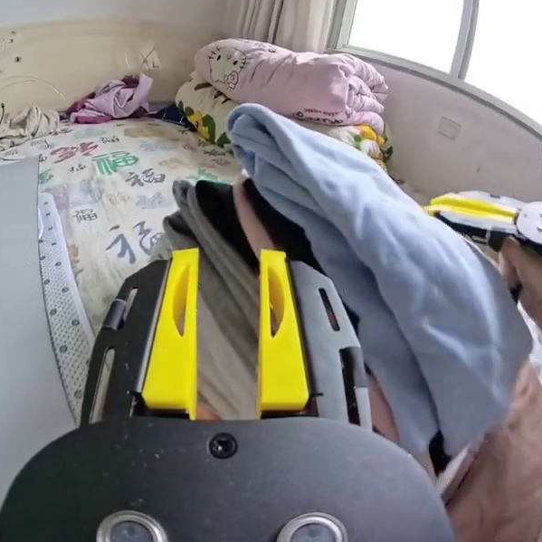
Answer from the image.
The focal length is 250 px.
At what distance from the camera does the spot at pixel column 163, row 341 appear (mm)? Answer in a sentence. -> Measured from the camera, the spot at pixel column 163, row 341 is 74 millimeters away.
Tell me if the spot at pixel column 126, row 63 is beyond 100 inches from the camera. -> no
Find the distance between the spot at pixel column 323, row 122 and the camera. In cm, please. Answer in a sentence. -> The distance between the lens and the spot at pixel column 323, row 122 is 75.8 centimeters.
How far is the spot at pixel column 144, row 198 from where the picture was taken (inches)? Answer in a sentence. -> From where the picture was taken, the spot at pixel column 144, row 198 is about 21.2 inches away.
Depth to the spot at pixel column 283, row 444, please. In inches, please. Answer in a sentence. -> In camera coordinates, the spot at pixel column 283, row 444 has a depth of 2.0 inches.
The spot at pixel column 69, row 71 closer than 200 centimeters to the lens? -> yes
